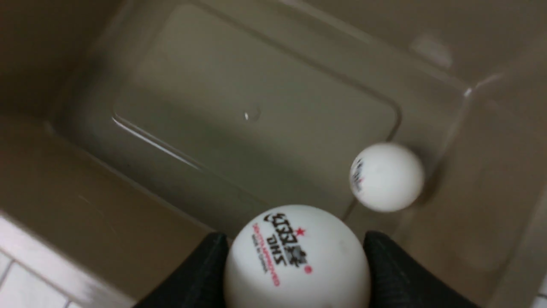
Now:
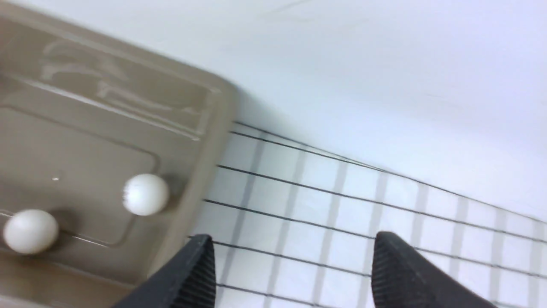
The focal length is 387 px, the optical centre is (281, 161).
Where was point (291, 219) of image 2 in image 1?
out of view
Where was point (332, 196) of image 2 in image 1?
out of view
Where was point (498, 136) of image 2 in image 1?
out of view
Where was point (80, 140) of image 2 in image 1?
[288, 66]
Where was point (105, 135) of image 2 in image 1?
[325, 64]
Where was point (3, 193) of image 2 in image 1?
[178, 125]
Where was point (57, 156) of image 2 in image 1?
[255, 85]
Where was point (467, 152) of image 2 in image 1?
out of view
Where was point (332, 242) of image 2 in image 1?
out of view
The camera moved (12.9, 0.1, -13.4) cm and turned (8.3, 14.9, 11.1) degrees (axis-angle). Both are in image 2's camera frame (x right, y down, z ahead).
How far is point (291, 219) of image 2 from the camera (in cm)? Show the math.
Same point in image 1: out of view, so can't triangulate
Depth ≈ 39.6 cm
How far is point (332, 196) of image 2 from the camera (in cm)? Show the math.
Same point in image 1: out of view, so can't triangulate
Depth ≈ 40.7 cm
